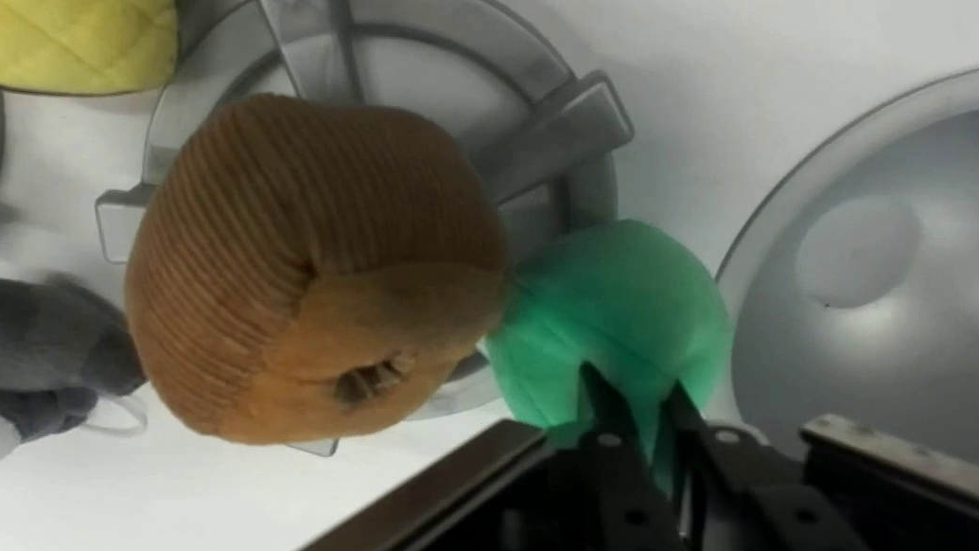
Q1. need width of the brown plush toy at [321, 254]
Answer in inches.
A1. 2.9

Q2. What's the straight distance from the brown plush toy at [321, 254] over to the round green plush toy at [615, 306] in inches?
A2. 2.6

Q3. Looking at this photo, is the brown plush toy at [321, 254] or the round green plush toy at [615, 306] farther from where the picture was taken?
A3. round green plush toy

